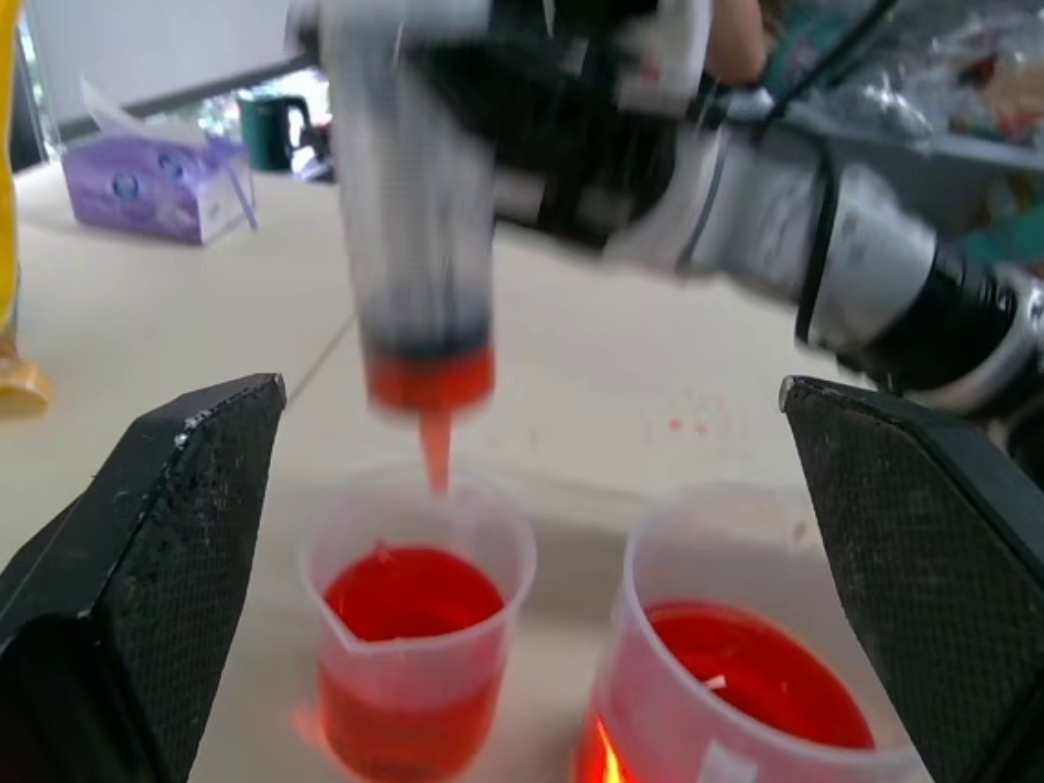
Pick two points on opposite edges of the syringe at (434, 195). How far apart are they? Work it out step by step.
Real size ≈ 3.7 cm
Endpoints: (342, 196), (491, 195)
Size in pixels = sqrt((491 - 342)^2 + (196 - 195)^2) = 149 px
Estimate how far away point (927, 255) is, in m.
0.258
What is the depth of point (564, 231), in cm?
21.1
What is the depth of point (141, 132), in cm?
57.6
